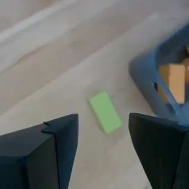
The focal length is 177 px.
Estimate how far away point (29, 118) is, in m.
0.254
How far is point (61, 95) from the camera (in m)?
0.265
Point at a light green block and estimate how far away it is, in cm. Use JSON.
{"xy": [106, 112], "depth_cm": 26.7}
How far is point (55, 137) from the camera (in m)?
0.062
